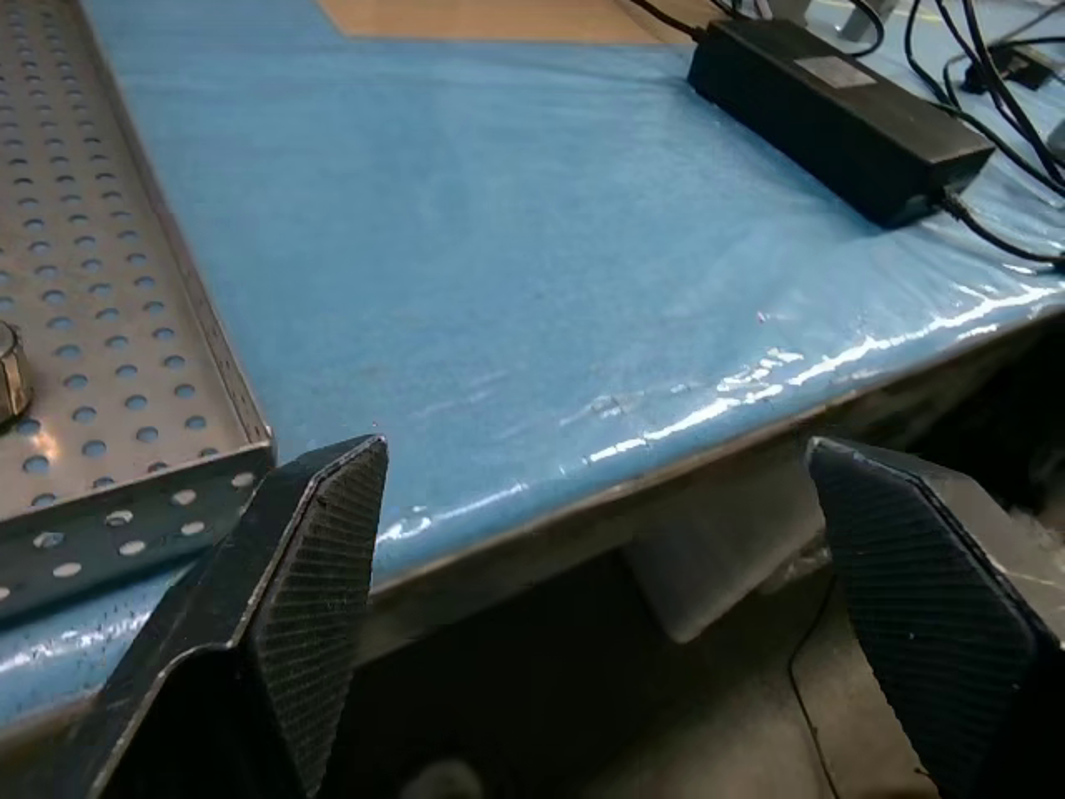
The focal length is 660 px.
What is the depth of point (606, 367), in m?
0.261
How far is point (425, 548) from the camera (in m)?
0.191
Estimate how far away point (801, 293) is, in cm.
32.8
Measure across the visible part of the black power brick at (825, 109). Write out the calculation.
Actual size ≈ 19.4 cm
Edges: (707, 29), (944, 190)
Size in pixels = √((944 - 707)² + (190 - 29)²) = 287 px
